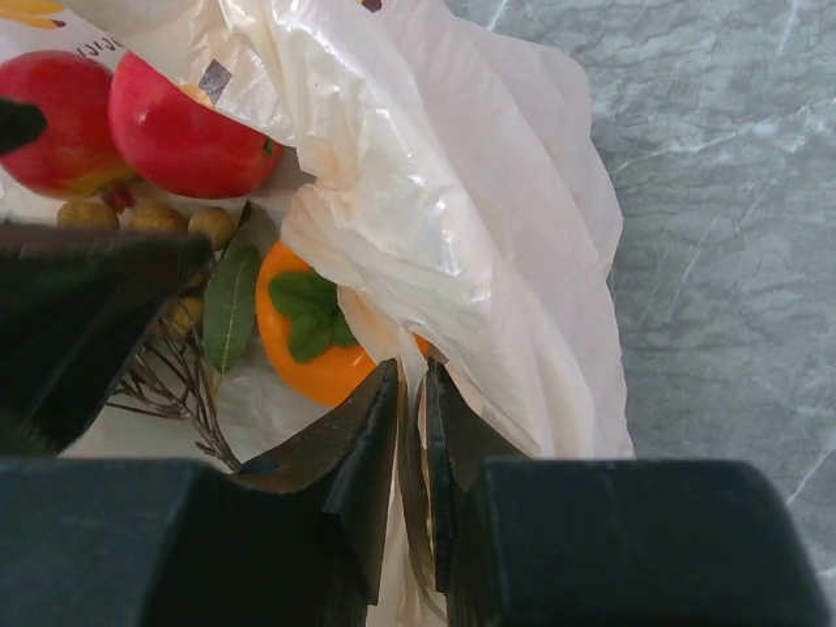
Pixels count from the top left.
I'd like the distance from the camera to the red apple at (x=196, y=153).
Answer: 23.4 centimetres.
I'd like the distance from the camera to the bag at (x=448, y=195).
Answer: 11.9 centimetres.
how far left-right is the bag relative to the hand
Answer: 1.0 centimetres right.
With respect to the gripper, is the red apple at (x=196, y=153) located on the left or on the right?
Answer: Left.
